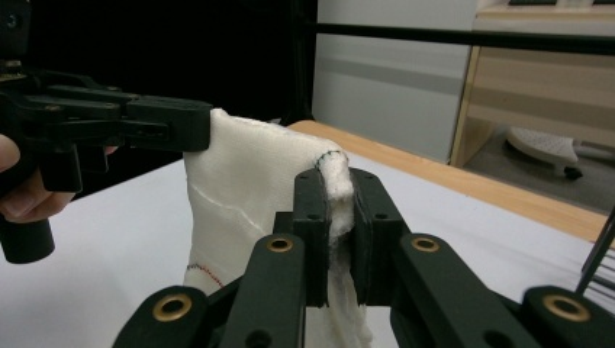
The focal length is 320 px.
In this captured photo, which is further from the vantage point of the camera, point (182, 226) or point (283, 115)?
point (283, 115)

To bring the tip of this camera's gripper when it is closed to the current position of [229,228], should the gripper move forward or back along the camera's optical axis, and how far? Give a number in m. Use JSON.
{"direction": "forward", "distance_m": 0.070}

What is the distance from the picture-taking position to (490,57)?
49.68 inches

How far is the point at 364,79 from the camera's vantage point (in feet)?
5.513

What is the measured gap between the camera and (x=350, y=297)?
0.322 feet

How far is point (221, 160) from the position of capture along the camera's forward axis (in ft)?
0.571

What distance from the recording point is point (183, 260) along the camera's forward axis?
1.137ft

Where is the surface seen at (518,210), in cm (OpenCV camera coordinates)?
(28.2, 5.0, 41.7)

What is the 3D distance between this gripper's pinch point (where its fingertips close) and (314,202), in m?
0.027

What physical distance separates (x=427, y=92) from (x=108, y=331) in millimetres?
1495

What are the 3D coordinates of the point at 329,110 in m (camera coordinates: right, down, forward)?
(0.142, -0.388, 1.948)

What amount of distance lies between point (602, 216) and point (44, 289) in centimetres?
65.3

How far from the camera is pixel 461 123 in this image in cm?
143.1

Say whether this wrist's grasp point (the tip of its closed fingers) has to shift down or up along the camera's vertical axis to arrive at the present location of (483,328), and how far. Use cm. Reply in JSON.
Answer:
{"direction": "down", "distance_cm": 1.6}

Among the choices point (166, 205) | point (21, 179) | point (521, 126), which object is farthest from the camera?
point (521, 126)

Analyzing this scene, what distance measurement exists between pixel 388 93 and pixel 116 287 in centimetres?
152.9

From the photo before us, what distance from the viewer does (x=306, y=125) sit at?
0.712 m

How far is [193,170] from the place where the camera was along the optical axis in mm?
184

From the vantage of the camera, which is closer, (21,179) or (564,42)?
(21,179)

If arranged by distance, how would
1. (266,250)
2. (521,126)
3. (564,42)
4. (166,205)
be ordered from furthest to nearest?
(521,126)
(564,42)
(166,205)
(266,250)

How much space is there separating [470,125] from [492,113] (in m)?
0.173

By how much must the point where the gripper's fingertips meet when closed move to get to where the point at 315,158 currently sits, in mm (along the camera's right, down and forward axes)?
(-5, -13, 17)

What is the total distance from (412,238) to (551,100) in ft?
4.787

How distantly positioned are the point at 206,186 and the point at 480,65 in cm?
144.1

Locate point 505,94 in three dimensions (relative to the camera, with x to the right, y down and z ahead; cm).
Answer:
(81.4, -32.3, 128.4)

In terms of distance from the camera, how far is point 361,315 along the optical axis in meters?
0.100

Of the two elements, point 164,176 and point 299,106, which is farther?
point 299,106
